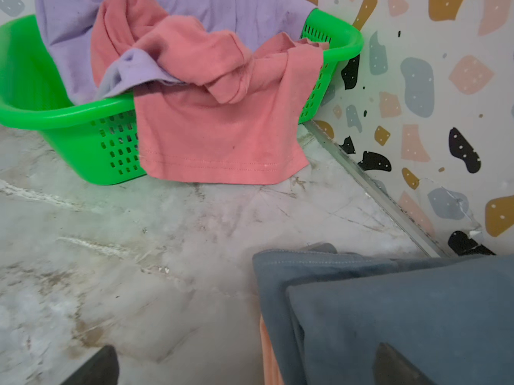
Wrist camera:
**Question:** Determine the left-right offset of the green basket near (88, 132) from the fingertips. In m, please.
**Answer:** Left by 0.12 m.

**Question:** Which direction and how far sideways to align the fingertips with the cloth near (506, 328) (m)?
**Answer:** Right by 0.14 m.

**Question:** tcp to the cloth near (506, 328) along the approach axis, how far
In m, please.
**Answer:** 0.03 m.

